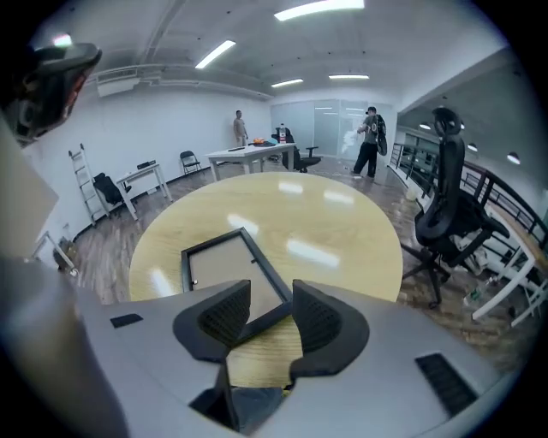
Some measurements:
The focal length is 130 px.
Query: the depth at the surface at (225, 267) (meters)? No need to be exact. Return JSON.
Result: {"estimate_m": 0.17}
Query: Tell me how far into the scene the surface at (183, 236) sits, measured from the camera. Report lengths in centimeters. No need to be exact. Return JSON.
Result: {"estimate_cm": 23}
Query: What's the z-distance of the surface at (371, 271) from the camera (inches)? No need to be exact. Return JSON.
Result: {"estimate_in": 6}
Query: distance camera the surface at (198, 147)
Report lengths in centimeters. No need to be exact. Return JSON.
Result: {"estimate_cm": 363}
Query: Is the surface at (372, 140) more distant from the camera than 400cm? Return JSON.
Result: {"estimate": false}
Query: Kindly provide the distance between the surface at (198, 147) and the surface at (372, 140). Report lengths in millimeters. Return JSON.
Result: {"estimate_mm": 4906}
